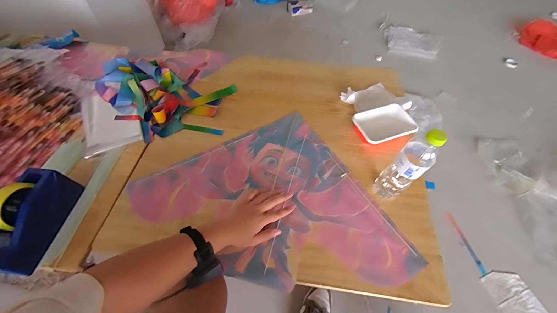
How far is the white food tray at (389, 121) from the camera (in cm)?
71.1
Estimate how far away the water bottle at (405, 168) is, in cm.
54.6
